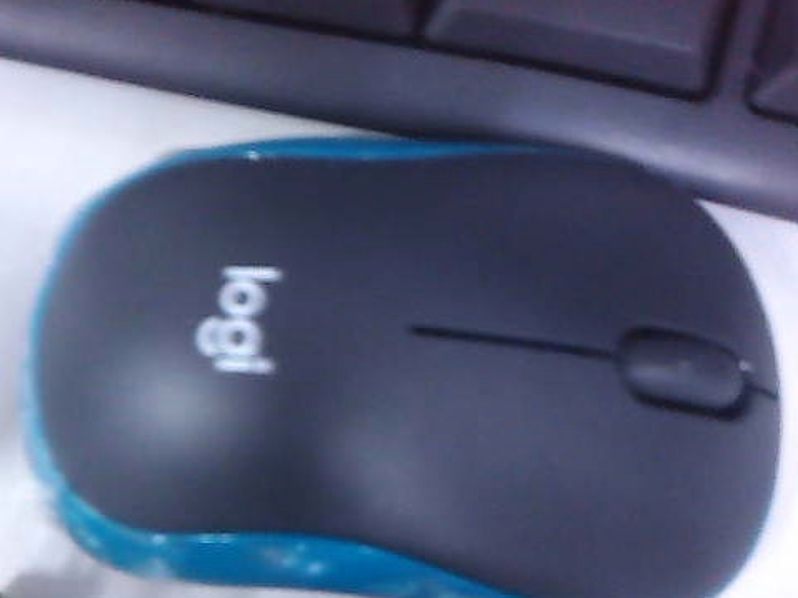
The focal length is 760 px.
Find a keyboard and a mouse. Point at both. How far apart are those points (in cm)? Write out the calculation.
Keyboard: pixel (700, 87), depth ≈ 9.7 cm
Mouse: pixel (452, 377), depth ≈ 7.6 cm
Offset in the image plane ≈ 5.1 cm
Depth offset = 9.7 - 7.6 = 2.1 cm
Distance = √(offset in the image plane² + depth offset²) = √(5.1² + 2.1²) = 5.5 cm
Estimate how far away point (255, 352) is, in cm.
7.6
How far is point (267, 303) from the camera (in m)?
0.076
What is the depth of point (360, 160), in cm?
8.4
